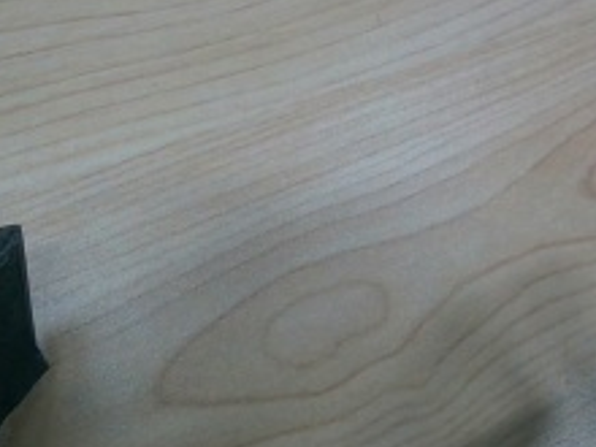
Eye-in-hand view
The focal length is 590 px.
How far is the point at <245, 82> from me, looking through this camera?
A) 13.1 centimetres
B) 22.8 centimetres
A
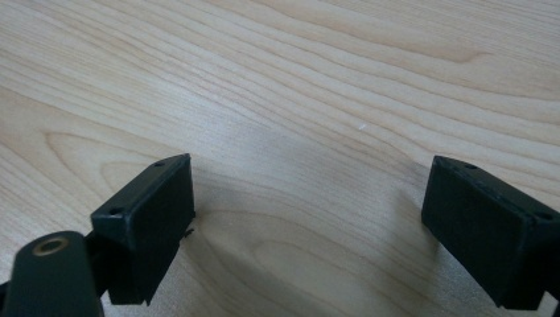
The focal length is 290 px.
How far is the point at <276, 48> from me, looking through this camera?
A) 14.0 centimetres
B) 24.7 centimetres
A
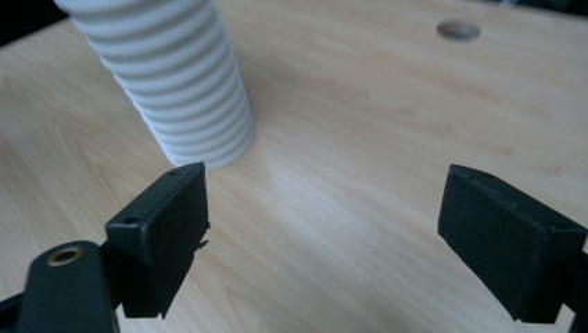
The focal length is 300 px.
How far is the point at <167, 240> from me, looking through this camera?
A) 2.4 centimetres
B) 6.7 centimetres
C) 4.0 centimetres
B
